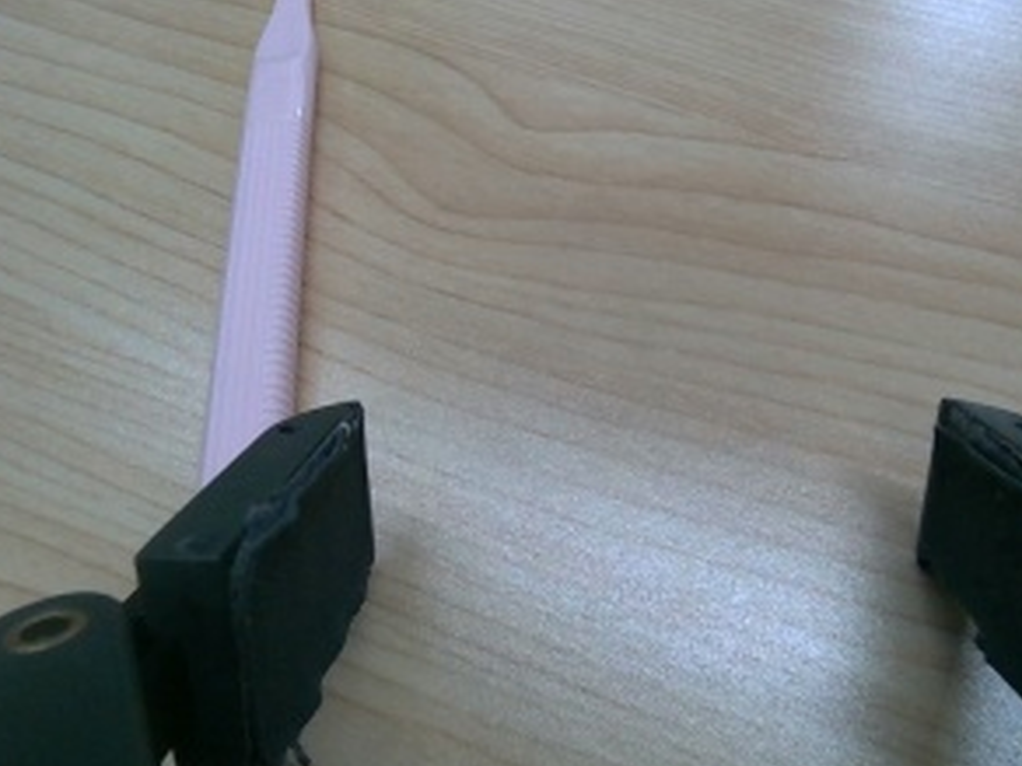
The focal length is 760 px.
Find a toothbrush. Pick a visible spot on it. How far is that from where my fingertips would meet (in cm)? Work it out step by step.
Where the fingertips would meet: pixel (639, 445), depth ≈ 11.2 cm
Toothbrush: pixel (253, 383), depth ≈ 12.0 cm
Ahead = object depth − fingertip depth = 12.0 − 11.2 = 0.8 cm
Right of the fingertips ≈ -6.0 cm
Down from the fingertips ≈ -0.9 cm
Total distance = √(ahead² + right² + down²) = √(0.8² + (-6.0)² + (-0.9)²) = 6.1 cm
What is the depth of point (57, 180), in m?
0.15
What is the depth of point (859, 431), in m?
0.12
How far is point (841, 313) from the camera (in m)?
0.13
